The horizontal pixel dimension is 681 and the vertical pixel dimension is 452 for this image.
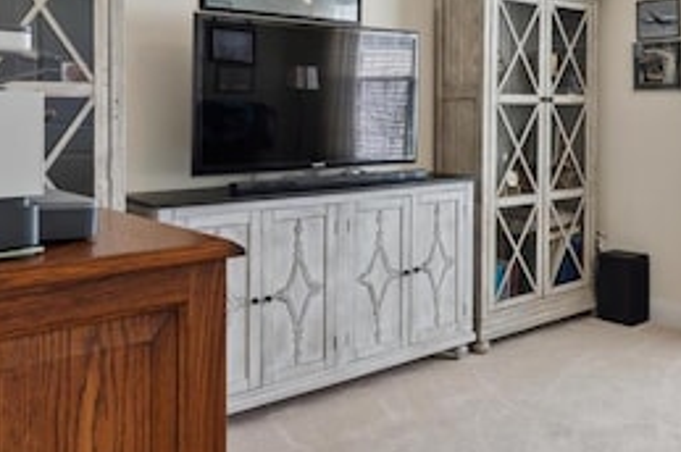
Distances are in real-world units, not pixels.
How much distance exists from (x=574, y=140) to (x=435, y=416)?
1955mm

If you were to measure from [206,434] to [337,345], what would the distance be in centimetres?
242

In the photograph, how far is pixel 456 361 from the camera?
387 cm

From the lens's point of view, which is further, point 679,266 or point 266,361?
point 679,266

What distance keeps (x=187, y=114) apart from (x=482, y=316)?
1.70 meters

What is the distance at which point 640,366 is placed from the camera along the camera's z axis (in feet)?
11.8

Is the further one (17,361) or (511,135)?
(511,135)

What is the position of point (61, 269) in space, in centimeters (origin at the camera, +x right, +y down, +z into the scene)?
(-30, 4, 100)

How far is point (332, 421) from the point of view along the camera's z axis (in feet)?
10.7

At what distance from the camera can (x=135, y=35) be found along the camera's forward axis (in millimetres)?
3453

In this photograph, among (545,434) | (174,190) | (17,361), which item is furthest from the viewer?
(174,190)

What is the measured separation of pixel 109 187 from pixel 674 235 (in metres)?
2.91

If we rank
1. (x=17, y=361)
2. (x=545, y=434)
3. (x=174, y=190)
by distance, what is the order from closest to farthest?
1. (x=17, y=361)
2. (x=545, y=434)
3. (x=174, y=190)

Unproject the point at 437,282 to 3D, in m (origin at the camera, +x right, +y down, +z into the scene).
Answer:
(0.48, 0.27, 3.80)

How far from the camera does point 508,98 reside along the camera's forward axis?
4011 mm

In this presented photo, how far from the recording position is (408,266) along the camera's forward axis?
370 centimetres

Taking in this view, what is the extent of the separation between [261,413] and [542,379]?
119 cm

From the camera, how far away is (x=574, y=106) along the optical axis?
4.36 m

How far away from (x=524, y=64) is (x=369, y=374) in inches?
69.8

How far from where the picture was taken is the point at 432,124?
4.25 meters

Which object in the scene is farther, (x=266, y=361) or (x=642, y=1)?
(x=642, y=1)

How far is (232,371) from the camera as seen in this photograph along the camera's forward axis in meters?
3.30

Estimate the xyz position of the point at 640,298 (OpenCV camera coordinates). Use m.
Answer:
(1.70, 0.43, 4.28)
